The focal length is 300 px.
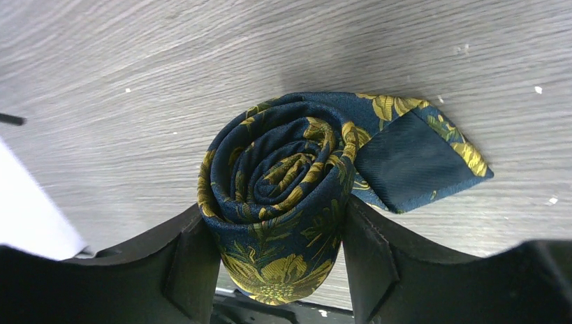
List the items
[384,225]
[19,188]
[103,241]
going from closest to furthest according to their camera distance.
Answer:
[384,225], [103,241], [19,188]

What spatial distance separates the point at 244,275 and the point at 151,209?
21.3 cm

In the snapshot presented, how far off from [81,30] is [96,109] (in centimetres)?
6.5

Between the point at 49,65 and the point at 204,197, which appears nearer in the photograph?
the point at 204,197

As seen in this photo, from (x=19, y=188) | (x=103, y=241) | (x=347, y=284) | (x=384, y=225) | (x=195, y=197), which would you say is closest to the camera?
(x=384, y=225)

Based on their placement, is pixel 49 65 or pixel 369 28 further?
pixel 49 65

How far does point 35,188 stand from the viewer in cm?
41.0

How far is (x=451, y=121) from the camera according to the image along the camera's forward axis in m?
0.138

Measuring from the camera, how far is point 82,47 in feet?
0.704

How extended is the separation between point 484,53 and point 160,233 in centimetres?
13.8

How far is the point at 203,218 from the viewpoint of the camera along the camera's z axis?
0.111 m

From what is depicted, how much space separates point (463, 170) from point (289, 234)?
0.092m

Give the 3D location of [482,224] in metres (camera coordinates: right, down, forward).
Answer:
(0.105, 0.034, 0.159)

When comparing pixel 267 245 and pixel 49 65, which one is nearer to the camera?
pixel 267 245

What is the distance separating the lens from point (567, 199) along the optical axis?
0.444 feet

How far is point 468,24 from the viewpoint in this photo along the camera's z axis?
0.382 feet

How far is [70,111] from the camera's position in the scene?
26.4 cm

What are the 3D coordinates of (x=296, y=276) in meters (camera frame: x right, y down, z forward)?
(0.004, 0.045, 0.120)

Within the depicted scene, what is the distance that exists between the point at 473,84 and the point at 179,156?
0.649 feet

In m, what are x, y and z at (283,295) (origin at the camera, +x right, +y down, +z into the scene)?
(-0.001, 0.056, 0.126)

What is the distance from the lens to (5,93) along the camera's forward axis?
0.965ft

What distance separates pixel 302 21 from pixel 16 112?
0.327 meters

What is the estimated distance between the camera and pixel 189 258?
9.8cm
